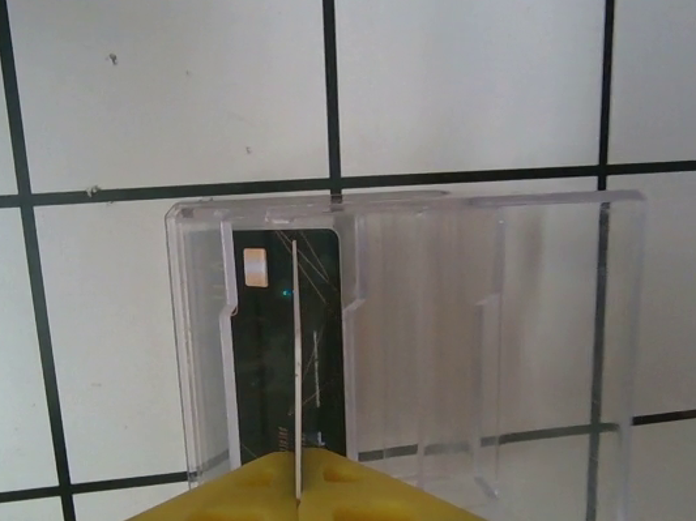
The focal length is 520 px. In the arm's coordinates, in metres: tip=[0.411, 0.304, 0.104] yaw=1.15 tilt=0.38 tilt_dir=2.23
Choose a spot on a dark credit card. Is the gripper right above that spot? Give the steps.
Dark credit card: pixel (264, 319)
Where the gripper would land: (258, 384)
Offset right in the picture ≈ 0.001 m
Offset up in the picture ≈ 0.019 m
Picture right, in the arm's axes = (cos(yaw), sin(yaw)) = (cos(1.15), sin(1.15)) = (0.408, 0.913)
Picture up, in the arm's axes = (-sin(yaw), cos(yaw)) = (-0.913, 0.408)
Move = offset right · picture right + offset up · picture up = 0.001 · (0.408, 0.913) + 0.019 · (-0.913, 0.408) = (-0.017, 0.009) m
Target = tip + move = (0.411, 0.304) + (-0.017, 0.009) = (0.394, 0.313) m
Length of the move = √((-0.017)² + 0.009²) = 0.019 m
Lined up (within 0.02 m)? 0.019 < 0.02, so yes
